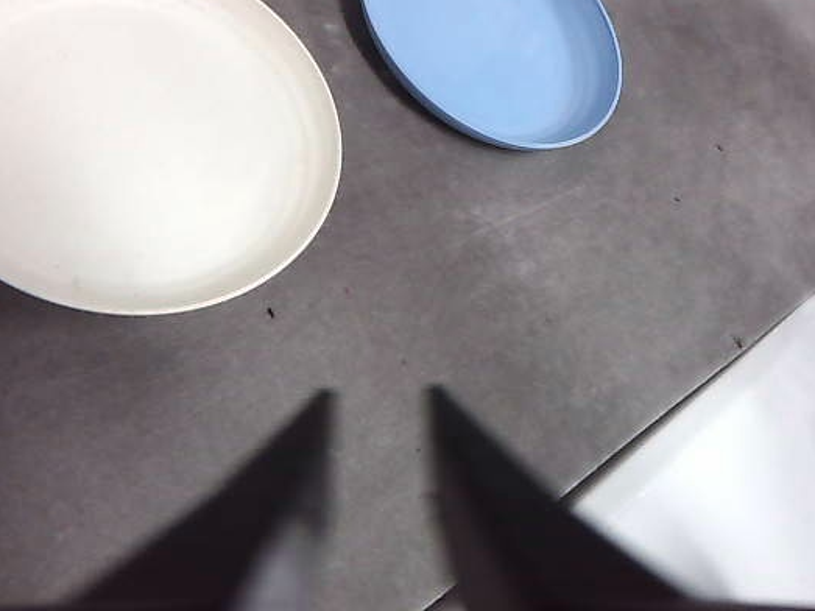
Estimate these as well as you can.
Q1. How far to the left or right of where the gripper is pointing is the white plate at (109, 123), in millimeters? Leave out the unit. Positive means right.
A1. -136

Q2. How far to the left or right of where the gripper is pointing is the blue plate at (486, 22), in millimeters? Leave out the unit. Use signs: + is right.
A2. 72

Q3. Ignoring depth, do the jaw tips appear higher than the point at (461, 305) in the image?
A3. no

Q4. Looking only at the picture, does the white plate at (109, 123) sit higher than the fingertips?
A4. yes

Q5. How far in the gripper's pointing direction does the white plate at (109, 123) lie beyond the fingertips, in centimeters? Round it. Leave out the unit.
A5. 24

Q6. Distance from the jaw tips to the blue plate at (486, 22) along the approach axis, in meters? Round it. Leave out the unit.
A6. 0.41

